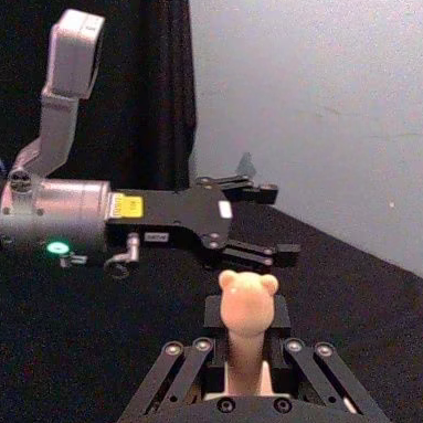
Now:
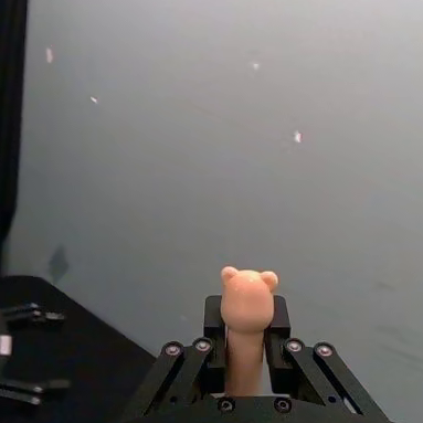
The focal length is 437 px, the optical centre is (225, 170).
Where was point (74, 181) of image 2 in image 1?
[252, 82]
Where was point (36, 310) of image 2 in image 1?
[248, 181]
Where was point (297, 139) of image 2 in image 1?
out of view
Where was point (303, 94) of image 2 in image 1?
out of view
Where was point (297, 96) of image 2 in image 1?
out of view
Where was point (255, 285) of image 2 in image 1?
moved
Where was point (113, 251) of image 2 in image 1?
[303, 146]
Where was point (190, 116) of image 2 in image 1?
out of view
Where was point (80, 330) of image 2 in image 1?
[278, 228]
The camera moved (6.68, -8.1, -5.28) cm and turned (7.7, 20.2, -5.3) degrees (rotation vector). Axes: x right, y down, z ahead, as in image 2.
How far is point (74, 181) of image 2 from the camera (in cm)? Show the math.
Match in image 1: (252, 82)
Lens distortion: small
Corrected for the turn = (252, 82) rotated by (-7.7, -20.2, 5.3) degrees = (101, 136)
Shift in y = 136 - 181 = -45 px
Pixels from centre = 136 - 170 = -34 px
Depth = (focal length · move down - pixels from centre · move ahead) / shift = (437 · (-8.1) - (-34) · (-5.28)) / (-45) = (-3539.7 - 179.52) / (-45) = -3719.22 / (-45) = 82.6 cm
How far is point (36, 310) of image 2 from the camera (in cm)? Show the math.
Match in image 1: (248, 181)
Lens distortion: small
Corrected for the turn = (248, 181) rotated by (-7.7, -20.2, 5.3) degrees = (85, 237)
Shift in y = 237 - 310 = -73 px
Pixels from centre = 237 - 170 = 67 px
Depth = (focal length · move down - pixels from centre · move ahead) / shift = (437 · (-8.1) - 67 · (-5.28)) / (-73) = (-3539.7 - (-353.76)) / (-73) = -3185.94 / (-73) = 43.6 cm
